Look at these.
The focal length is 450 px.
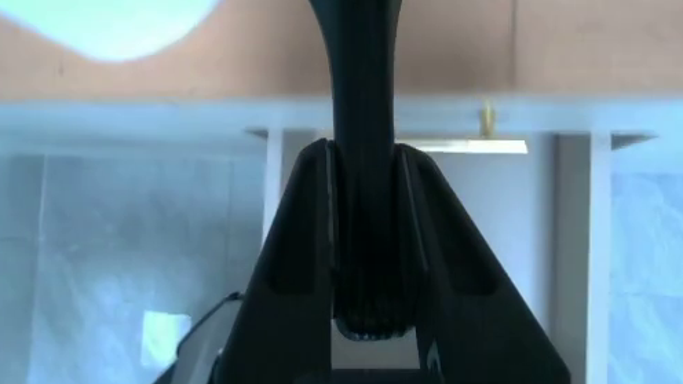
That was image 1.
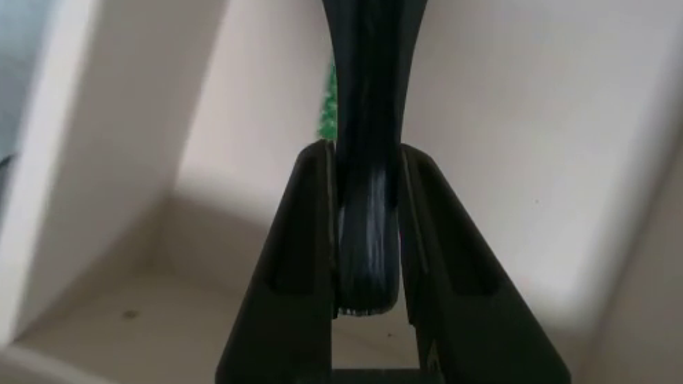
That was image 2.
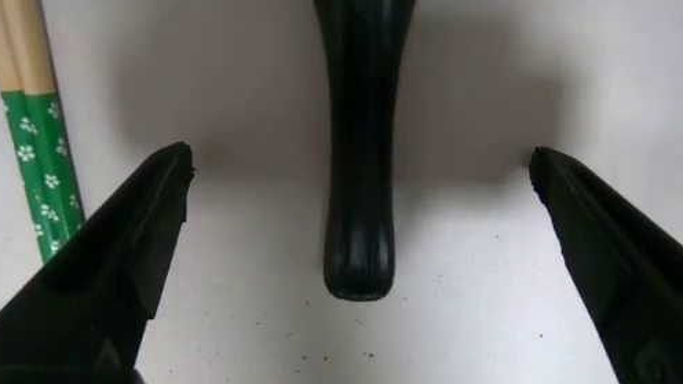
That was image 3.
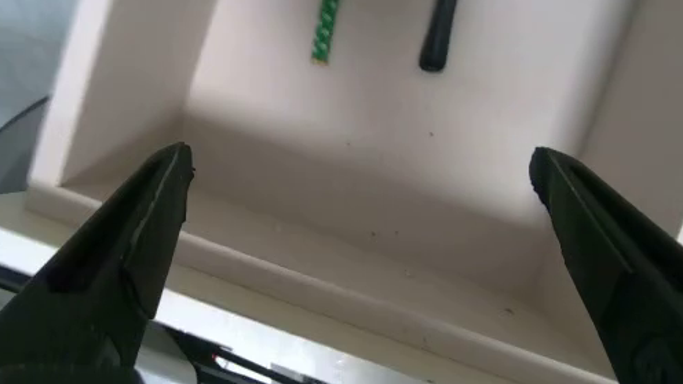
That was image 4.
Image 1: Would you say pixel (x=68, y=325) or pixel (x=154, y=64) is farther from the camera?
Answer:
pixel (x=68, y=325)
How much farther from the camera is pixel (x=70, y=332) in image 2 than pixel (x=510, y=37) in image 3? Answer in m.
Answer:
0.108
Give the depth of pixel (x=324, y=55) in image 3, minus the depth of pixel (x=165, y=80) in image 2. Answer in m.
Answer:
-0.139
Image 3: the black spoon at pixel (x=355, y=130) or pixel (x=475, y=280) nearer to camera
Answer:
black spoon at pixel (x=355, y=130)
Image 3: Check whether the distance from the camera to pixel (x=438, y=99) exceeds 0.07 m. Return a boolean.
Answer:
true
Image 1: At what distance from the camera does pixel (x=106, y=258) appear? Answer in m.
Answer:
1.220
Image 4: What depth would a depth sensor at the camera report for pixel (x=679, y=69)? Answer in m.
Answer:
0.275
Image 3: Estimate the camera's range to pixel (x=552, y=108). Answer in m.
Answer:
0.132
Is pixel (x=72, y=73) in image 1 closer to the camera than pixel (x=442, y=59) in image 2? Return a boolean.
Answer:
true
